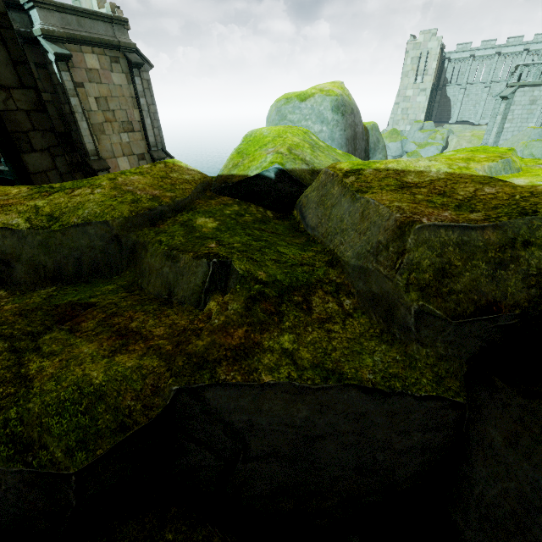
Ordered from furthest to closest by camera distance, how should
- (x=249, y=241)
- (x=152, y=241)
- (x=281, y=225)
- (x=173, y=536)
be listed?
(x=281, y=225), (x=152, y=241), (x=249, y=241), (x=173, y=536)

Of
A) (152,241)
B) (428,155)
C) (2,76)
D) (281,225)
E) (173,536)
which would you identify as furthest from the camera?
(428,155)

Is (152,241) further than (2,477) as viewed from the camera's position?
Yes

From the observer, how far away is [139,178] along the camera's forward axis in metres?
3.39

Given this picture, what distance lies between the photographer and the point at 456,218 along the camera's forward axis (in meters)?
1.62

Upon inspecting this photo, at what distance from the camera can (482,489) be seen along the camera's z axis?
1506 millimetres

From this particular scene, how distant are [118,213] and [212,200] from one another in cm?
113

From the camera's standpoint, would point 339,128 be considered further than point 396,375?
Yes

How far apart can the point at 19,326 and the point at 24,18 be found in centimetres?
1717

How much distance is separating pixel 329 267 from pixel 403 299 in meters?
0.68

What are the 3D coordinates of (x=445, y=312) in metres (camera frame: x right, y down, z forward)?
(0.97, 0.23, 1.50)

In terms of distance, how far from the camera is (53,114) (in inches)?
520

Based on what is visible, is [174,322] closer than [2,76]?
Yes

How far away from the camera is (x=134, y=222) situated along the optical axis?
2715 millimetres

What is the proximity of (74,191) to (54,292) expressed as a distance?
3.85 ft

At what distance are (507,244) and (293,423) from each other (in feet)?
5.14

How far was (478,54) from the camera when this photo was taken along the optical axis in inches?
1866

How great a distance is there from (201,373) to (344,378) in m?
0.77

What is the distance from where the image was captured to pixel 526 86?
74.1ft

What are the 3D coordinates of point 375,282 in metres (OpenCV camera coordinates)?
(0.66, 0.07, 1.71)

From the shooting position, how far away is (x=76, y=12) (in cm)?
1215

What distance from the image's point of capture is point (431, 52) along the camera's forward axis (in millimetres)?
41188

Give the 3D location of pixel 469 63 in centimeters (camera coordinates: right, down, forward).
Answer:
(3538, -3704, 4828)
